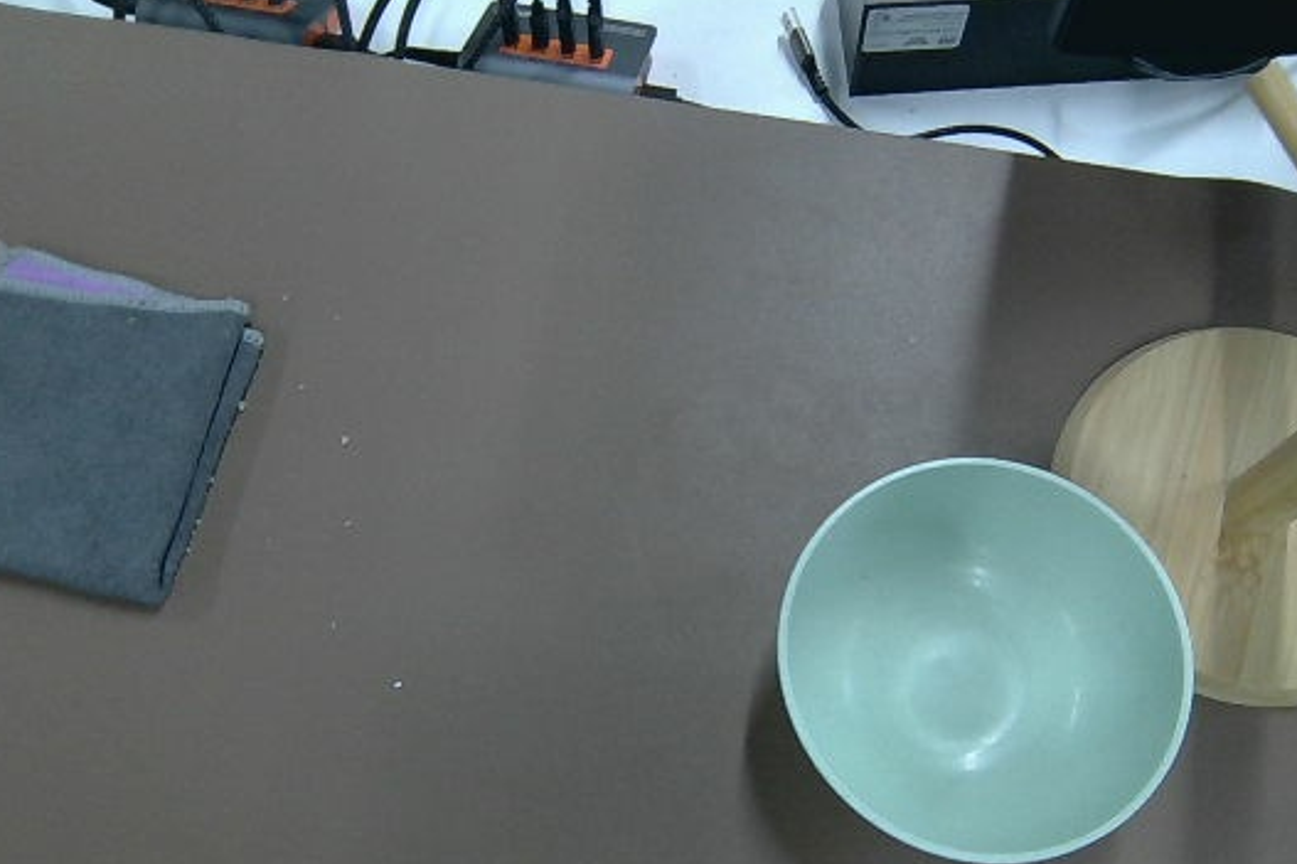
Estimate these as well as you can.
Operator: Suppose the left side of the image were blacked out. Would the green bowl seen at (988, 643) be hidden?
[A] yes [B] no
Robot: [B]
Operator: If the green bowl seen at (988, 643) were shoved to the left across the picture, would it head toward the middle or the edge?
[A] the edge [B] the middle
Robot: [B]
